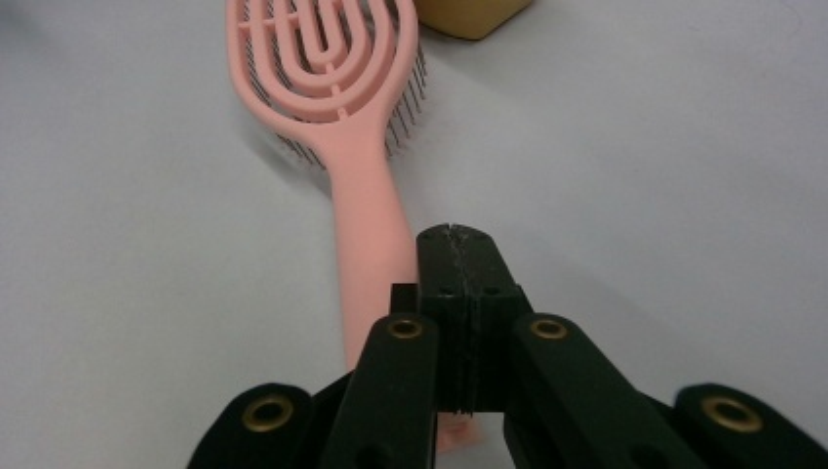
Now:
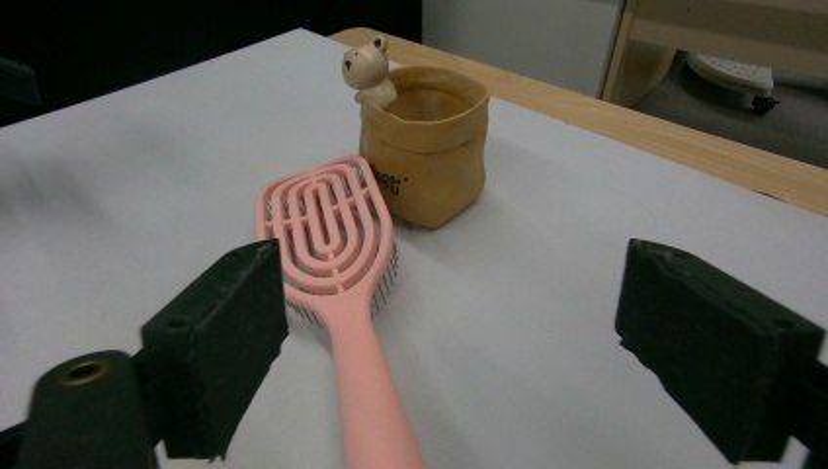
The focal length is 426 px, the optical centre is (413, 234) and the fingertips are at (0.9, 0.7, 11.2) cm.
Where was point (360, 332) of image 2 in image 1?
[368, 170]
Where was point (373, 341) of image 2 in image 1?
[391, 180]
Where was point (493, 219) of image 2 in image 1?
[559, 25]
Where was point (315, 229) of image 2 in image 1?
[308, 31]
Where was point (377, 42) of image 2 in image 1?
out of view
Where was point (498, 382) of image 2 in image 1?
[560, 238]
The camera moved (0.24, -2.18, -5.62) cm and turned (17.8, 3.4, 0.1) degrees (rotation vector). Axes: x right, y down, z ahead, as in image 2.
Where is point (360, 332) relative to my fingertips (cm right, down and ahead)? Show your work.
In image 1: (368, 170)
Lens distortion: small
Without the rotation = (368, 170) rotated by (-17.8, -3.4, -0.1) degrees = (342, 304)
Parallax in y = 304 - 332 = -28 px
Pixels from centre = 304 - 234 = 70 px
Depth = (focal length * move down - pixels from centre * move ahead) / parallax = (426 * (-2.18) - 70 * (-5.62)) / (-28) = (-928.68 - (-393.4)) / (-28) = -535.28 / (-28) = 19.1 cm
Right of the camera = (x - centre x) * depth / focal length = (360 - 413) * 19.1 / 426 = -2.4 cm
Down from the camera = (y - centre y) * depth / focal length = (332 - 234) * 19.1 / 426 = 4.4 cm
From the fingertips = (right, down, depth) - fingertips = (-2.4, 4.4, 19.1) - (0.9, 0.7, 11.2) = (-3.3, 3.7, 7.9) cm
Would the fingertips close on that exact spot? no
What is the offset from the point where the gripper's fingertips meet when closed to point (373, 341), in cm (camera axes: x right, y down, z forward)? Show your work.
In image 1: (391, 180)
Lens distortion: small
Without the rotation = (391, 180) rotated by (-17.8, -3.4, -0.1) degrees = (365, 314)
Parallax in y = 314 - 341 = -27 px
Pixels from centre = 314 - 234 = 80 px
Depth = (focal length * move down - pixels from centre * move ahead) / parallax = (426 * (-2.18) - 80 * (-5.62)) / (-27) = (-928.68 - (-449.6)) / (-27) = -479.08 / (-27) = 17.7 cm
Right of the camera = (x - centre x) * depth / focal length = (373 - 413) * 17.7 / 426 = -1.7 cm
Down from the camera = (y - centre y) * depth / focal length = (341 - 234) * 17.7 / 426 = 4.4 cm
From the fingertips = (right, down, depth) - fingertips = (-1.7, 4.4, 17.7) - (0.9, 0.7, 11.2) = (-2.6, 3.7, 6.5) cm
Would the fingertips close on that exact spot? no
